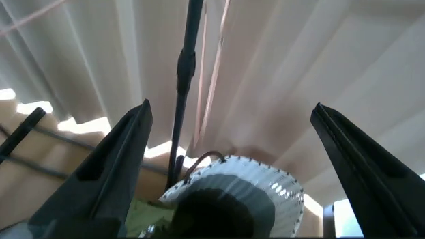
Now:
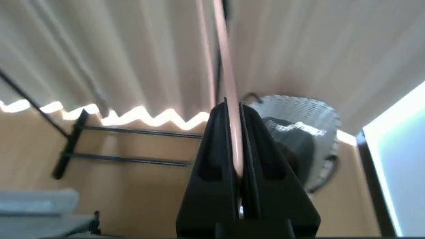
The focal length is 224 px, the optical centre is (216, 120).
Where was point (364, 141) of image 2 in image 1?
[332, 216]
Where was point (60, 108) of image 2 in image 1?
[12, 97]
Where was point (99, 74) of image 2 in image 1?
[62, 79]
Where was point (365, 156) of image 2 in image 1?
[329, 234]
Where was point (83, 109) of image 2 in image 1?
[38, 106]
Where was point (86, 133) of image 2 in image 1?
[33, 136]
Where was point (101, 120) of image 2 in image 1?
[58, 123]
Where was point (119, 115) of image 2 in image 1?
[78, 122]
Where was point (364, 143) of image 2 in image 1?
[331, 218]
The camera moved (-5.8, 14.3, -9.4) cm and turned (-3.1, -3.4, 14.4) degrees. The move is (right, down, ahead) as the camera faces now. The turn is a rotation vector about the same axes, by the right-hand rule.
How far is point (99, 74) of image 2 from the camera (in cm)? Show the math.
Match in image 1: (62, 79)
Lens distortion: small
Corrected for the turn = (62, 79) rotated by (3.1, 3.4, -14.4) degrees = (73, 105)
Parallax in y = 105 - 74 = 31 px
Pixels from centre = 105 - 120 = -15 px
Depth = (focal length × move down - pixels from centre × move ahead) / parallax = (224 × 14.3 - (-15) × (-9.4)) / 31 = (3203.2 - 141) / 31 = 3062.2 / 31 = 98.8 cm
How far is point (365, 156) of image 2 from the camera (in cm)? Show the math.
Match in image 1: (329, 234)
Lens distortion: small
Corrected for the turn = (329, 234) rotated by (3.1, 3.4, -14.4) degrees = (367, 190)
Parallax in y = 190 - 156 = 34 px
Pixels from centre = 190 - 120 = 70 px
Depth = (focal length × move down - pixels from centre × move ahead) / parallax = (224 × 14.3 - 70 × (-9.4)) / 34 = (3203.2 - (-658)) / 34 = 3861.2 / 34 = 113.6 cm
